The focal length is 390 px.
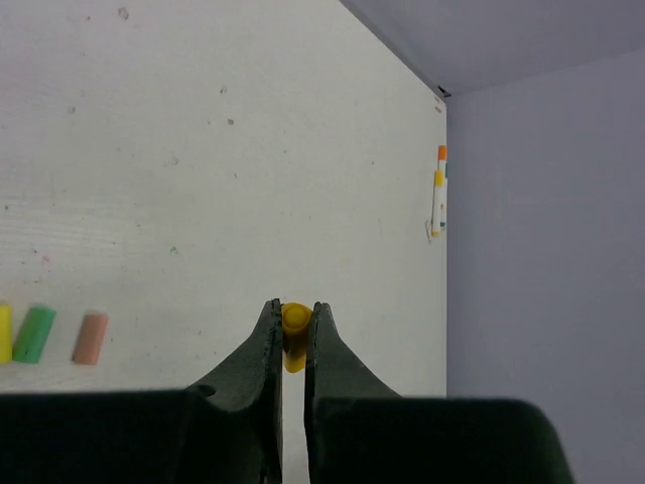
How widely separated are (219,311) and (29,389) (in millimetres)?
136

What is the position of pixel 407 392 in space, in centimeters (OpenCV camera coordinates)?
(12.3, 23.0, 60.9)

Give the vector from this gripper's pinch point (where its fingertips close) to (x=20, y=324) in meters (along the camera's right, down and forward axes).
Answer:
(-0.166, 0.020, 0.071)

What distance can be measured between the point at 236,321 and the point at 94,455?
325 millimetres

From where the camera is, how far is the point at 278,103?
39.5cm

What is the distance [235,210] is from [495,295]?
578 millimetres

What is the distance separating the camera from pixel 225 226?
0.34 meters

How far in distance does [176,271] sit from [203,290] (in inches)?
1.12

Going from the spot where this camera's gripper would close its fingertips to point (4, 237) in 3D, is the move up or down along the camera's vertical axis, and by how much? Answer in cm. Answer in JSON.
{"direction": "up", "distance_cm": 2.9}

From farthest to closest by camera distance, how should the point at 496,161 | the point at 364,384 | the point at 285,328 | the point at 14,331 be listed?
1. the point at 496,161
2. the point at 14,331
3. the point at 285,328
4. the point at 364,384

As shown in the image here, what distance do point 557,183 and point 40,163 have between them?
29.45 inches

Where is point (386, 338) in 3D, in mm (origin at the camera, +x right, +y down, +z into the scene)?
(82, 133, 560)

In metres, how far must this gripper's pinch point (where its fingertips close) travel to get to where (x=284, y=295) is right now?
0.25

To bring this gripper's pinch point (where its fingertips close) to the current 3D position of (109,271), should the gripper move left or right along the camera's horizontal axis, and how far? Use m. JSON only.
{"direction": "left", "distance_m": 0.138}

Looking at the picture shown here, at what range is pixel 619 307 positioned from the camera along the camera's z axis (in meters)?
0.63

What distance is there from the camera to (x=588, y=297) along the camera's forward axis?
2.157 feet

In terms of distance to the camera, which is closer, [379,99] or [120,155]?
[120,155]

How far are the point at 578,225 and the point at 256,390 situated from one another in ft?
2.45

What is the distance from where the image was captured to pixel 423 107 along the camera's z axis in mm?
691

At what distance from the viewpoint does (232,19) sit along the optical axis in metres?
0.35

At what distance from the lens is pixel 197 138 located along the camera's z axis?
317 mm

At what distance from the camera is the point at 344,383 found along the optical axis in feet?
0.26

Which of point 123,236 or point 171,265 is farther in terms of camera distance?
point 171,265

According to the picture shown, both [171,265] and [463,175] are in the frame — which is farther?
[463,175]

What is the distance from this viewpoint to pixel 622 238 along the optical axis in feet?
2.08

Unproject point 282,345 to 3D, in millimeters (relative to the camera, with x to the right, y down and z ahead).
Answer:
(-15, 32, 124)

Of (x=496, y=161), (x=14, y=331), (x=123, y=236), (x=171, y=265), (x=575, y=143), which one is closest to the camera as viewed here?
(x=14, y=331)
